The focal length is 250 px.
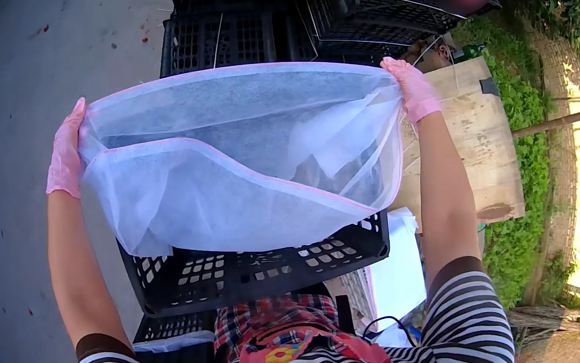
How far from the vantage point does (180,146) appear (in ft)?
1.146

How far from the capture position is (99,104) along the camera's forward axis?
0.297 metres

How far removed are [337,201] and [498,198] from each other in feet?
3.278

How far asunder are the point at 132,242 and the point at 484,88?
4.511ft

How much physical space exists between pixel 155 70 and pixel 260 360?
1.326 m

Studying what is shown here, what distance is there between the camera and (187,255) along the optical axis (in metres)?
0.595

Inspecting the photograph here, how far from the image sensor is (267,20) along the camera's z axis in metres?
0.861

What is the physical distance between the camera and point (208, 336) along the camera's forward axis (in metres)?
0.643

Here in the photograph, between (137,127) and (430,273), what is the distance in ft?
1.489

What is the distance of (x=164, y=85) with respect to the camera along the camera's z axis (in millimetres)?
325

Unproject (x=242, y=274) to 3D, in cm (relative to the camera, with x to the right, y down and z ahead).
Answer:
(-9.2, 18.0, 45.1)

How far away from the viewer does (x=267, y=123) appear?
1.439ft

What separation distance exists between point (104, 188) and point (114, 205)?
0.101 feet

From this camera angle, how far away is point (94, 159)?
0.927 ft

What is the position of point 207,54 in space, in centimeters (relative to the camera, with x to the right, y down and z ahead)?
(-31.6, -49.5, 82.6)

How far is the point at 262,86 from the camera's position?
355mm

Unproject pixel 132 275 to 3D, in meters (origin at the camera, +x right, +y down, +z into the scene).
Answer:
(-0.260, 0.152, 0.324)
